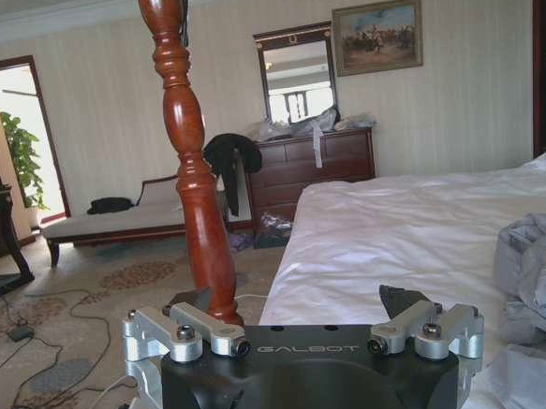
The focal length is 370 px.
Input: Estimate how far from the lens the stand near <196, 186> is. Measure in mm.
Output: Roughly 779 millimetres from the viewpoint.
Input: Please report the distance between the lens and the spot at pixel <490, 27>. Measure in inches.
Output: 132.7 inches, roughly.
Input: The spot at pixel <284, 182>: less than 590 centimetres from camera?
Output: yep
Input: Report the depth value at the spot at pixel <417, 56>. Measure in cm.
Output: 348.3 centimetres, roughly.
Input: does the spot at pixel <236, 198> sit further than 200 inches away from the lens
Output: nope
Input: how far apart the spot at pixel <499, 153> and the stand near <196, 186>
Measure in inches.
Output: Roughly 145.2 inches.
